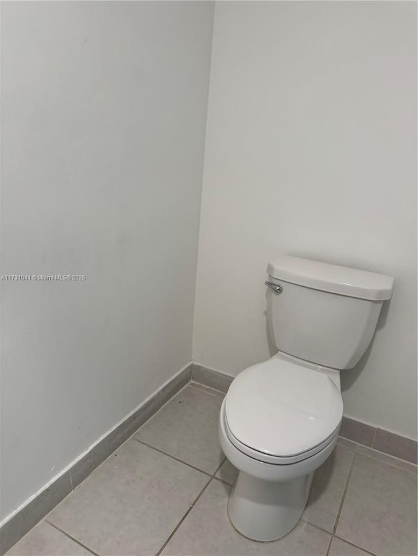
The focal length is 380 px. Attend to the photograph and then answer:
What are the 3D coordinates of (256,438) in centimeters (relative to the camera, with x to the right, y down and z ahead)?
(12, 42, 101)

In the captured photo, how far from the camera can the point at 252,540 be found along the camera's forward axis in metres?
1.16

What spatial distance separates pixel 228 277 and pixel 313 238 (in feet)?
1.34

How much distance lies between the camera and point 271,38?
1414mm

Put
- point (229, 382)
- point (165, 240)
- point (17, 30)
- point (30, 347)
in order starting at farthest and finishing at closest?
point (229, 382)
point (165, 240)
point (30, 347)
point (17, 30)

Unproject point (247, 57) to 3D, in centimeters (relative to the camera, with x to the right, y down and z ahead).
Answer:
(15, -85, 147)

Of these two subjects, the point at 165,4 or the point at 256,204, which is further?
the point at 256,204

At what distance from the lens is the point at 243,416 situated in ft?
3.54

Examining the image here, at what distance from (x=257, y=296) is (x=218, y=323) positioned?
10.0 inches

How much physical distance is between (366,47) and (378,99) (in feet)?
0.57

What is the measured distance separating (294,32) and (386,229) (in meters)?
0.78

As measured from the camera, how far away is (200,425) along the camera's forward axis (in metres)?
1.62

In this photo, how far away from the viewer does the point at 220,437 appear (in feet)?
3.61

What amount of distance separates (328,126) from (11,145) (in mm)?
1045

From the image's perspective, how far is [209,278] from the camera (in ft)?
5.75

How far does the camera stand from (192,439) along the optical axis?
60.6 inches

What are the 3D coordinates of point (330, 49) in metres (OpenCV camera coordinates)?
(0.42, -0.79, 1.33)

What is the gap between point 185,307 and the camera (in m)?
1.76

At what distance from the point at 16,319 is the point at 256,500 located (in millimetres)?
856

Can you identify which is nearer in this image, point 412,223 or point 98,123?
point 98,123

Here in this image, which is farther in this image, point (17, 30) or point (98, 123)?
point (98, 123)

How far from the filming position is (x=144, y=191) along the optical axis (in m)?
1.31

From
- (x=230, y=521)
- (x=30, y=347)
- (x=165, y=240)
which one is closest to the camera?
(x=30, y=347)
